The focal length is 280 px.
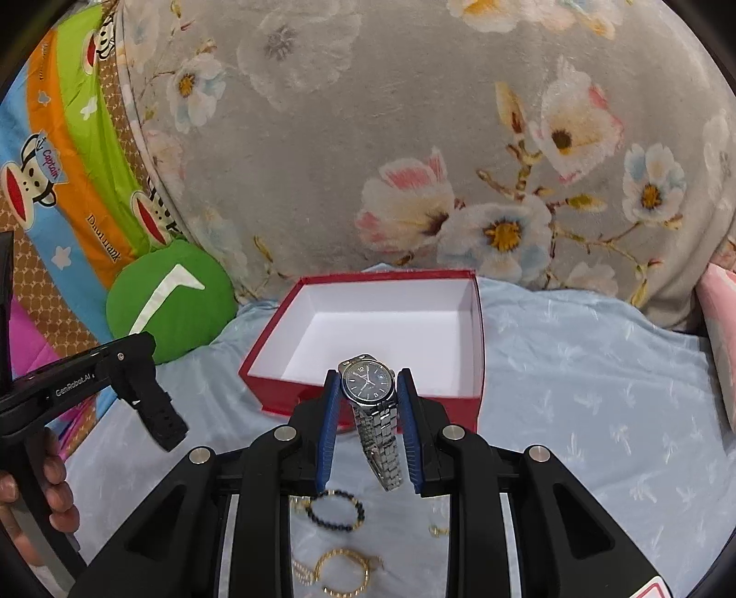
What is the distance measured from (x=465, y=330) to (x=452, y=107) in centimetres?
35.5

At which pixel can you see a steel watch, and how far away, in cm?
(368, 384), 12.0 cm

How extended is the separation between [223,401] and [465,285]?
466 mm

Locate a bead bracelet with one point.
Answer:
(335, 511)

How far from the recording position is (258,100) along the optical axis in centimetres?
35.0

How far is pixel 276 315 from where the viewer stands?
18.34 inches

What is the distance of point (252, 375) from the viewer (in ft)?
1.173

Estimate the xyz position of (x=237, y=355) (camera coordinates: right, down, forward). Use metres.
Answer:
(-0.267, 0.093, 0.528)

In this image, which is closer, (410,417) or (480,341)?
(410,417)

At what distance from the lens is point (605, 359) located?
34.4cm

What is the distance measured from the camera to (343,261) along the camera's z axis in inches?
22.31

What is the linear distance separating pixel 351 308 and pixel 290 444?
0.489 m

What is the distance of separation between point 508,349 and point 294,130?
0.494 m

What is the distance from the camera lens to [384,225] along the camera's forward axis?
482mm

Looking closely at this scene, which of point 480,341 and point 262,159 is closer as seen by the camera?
point 480,341

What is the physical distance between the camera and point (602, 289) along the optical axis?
43.4 cm

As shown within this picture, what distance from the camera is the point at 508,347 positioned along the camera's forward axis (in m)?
0.419

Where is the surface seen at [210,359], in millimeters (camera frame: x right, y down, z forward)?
(-344, 107, 543)

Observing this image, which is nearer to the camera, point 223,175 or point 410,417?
point 410,417

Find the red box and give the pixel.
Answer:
(478,340)

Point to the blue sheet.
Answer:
[598, 405]
